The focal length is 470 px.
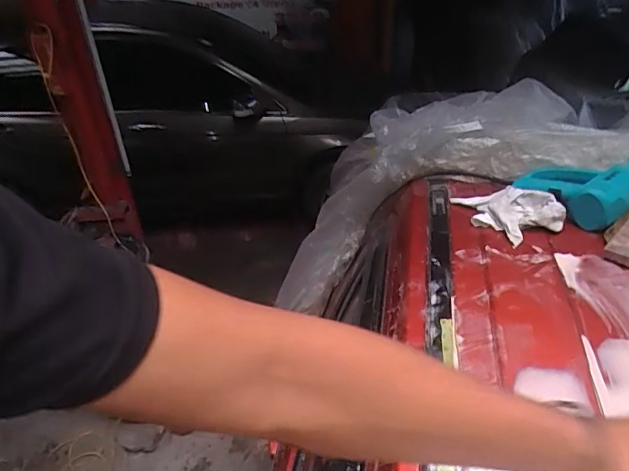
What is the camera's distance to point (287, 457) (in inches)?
37.80

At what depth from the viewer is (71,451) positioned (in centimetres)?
244.5

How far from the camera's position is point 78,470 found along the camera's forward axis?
7.836ft

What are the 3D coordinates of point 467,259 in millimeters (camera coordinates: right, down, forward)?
(251, 40, 758)

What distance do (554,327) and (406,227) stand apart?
355 millimetres

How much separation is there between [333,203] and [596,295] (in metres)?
0.725

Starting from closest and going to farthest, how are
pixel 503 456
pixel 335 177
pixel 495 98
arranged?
pixel 503 456
pixel 495 98
pixel 335 177

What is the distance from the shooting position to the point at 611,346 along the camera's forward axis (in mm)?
582

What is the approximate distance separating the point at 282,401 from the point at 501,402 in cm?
14.8

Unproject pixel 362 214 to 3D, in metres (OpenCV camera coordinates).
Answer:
(0.129, -0.054, 1.235)

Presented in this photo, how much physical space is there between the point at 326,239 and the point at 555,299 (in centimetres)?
75.0

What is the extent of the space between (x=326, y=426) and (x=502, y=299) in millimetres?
472

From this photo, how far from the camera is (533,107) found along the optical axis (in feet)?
4.713

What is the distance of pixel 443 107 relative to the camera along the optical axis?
1415 mm

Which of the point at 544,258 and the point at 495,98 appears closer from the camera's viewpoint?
the point at 544,258

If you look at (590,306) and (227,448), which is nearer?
(590,306)

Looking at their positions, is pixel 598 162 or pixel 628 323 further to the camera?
pixel 598 162

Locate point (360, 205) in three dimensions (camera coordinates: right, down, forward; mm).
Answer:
(123, -79, 1222)

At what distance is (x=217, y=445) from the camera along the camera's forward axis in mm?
2297

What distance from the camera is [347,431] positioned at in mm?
285

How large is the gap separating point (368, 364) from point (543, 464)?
6.22 inches

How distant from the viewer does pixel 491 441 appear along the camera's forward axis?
0.990 feet

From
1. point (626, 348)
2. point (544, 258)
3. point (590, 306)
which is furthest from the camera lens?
point (544, 258)
